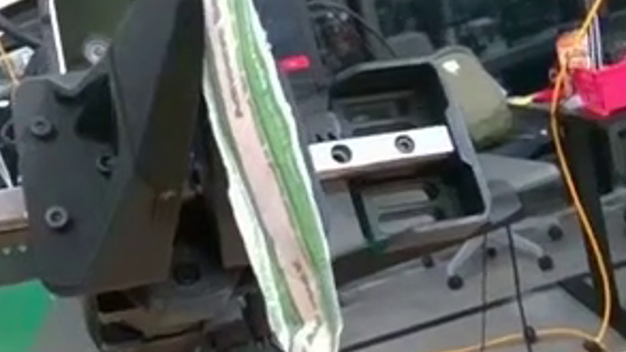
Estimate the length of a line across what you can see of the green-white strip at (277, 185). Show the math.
Real span ≈ 1.4 cm
Edge pixels: (228, 196), (310, 178)
Span in pixels = √((310 - 228)² + (196 - 178)²) = 84 px
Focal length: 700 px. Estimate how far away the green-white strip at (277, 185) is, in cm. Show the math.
Depth = focal length × real span / span in pixels = 700 × 1.4 / 84 = 11.7 cm
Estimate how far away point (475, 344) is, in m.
2.56
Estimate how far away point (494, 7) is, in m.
3.40
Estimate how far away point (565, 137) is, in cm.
235.4
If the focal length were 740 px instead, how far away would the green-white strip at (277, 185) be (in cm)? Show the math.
Depth = focal length × real span / span in pixels = 740 × 1.4 / 84 = 12.3 cm
